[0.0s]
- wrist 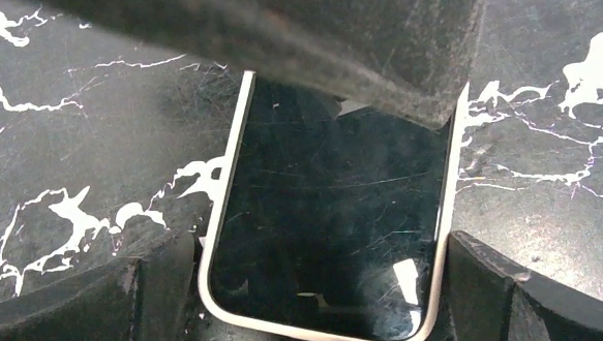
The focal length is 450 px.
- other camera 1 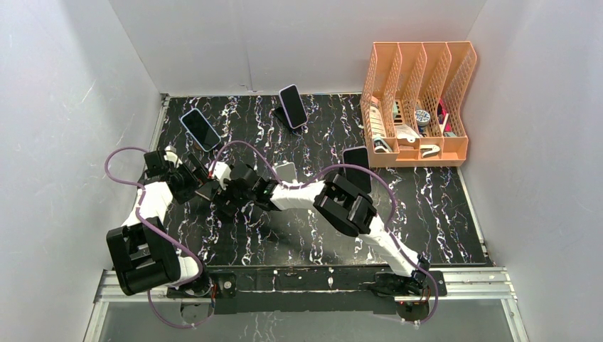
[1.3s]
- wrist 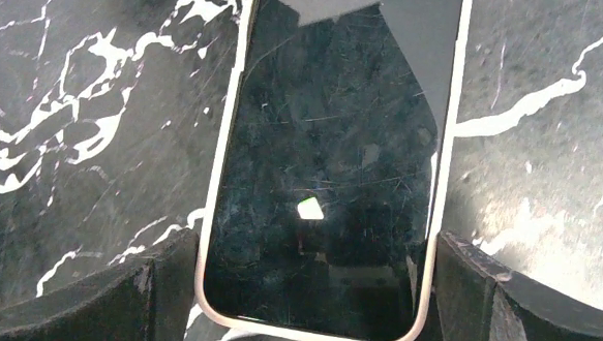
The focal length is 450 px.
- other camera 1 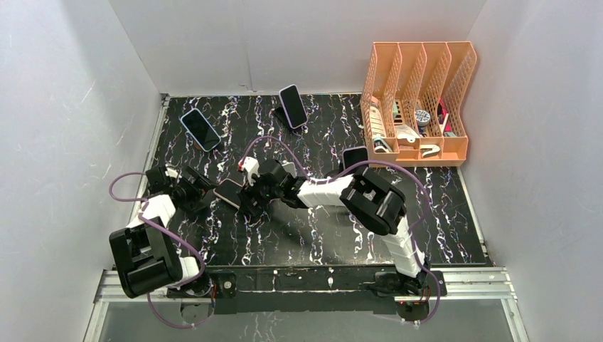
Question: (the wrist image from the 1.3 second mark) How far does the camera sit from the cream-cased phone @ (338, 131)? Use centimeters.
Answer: 15.1cm.

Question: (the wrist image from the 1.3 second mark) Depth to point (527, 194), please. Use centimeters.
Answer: 14.5cm.

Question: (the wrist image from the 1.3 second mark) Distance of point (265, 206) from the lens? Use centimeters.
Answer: 14.8cm.

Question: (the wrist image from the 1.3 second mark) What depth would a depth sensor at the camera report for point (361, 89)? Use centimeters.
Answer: 15.3cm.

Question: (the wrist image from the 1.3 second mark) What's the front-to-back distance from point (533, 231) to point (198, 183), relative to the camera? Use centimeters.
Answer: 4.0cm.

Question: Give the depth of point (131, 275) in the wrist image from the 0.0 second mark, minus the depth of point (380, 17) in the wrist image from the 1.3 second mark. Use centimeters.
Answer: -5.3cm.

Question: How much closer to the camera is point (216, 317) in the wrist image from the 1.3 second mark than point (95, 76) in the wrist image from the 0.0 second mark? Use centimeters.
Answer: 3.2cm.

